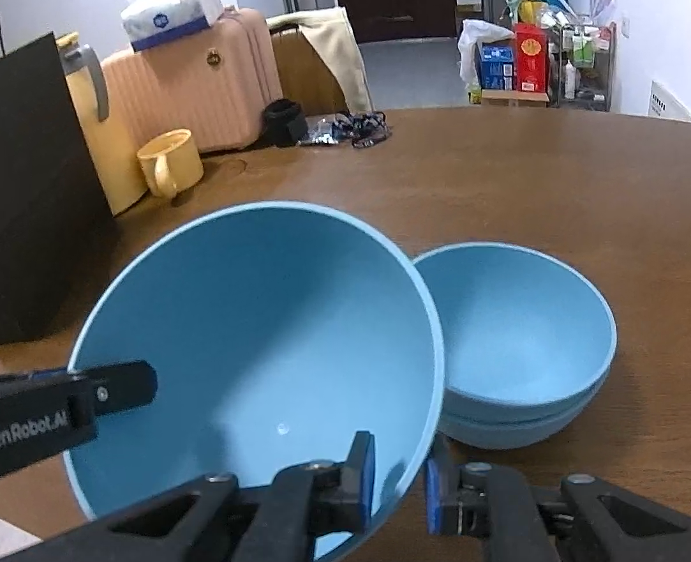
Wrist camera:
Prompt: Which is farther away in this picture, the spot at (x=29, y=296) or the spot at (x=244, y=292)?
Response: the spot at (x=29, y=296)

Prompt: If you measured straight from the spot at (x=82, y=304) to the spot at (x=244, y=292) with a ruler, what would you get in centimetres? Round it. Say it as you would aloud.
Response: forty-seven centimetres

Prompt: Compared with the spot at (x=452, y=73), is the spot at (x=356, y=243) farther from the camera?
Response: no

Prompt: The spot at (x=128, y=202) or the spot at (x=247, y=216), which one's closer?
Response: the spot at (x=247, y=216)

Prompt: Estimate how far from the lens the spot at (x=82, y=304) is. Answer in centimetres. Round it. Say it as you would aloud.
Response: fifty-five centimetres

